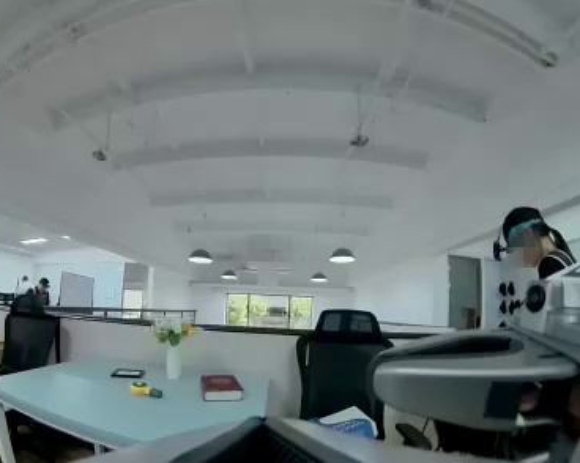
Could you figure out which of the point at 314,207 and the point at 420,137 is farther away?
point at 314,207
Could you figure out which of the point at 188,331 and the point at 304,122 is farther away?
point at 304,122
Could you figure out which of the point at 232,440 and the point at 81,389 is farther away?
point at 81,389
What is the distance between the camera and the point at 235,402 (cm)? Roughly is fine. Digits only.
73
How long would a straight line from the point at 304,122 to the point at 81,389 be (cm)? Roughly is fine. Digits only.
382
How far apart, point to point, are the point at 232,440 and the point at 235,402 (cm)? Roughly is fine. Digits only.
90
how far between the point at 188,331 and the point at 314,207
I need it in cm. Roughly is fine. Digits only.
456
